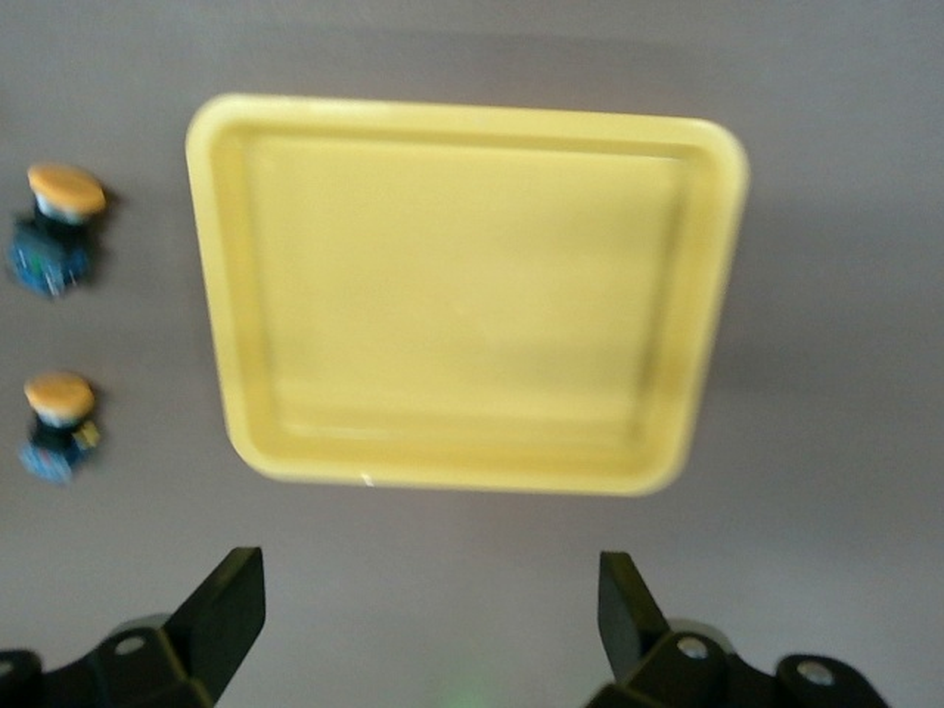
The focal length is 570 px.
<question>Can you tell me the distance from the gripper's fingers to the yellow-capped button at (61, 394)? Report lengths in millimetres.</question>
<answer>around 386 mm</answer>
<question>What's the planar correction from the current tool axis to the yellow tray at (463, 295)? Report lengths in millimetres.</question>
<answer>5 mm right and 74 mm up</answer>
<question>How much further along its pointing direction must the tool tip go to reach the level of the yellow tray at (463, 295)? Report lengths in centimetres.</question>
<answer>around 24.5 cm</answer>
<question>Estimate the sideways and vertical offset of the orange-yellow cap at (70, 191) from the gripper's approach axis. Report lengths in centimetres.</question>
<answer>24.0 cm left and 14.0 cm up</answer>
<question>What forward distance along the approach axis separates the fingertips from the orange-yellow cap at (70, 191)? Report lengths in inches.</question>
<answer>around 8.2 in</answer>
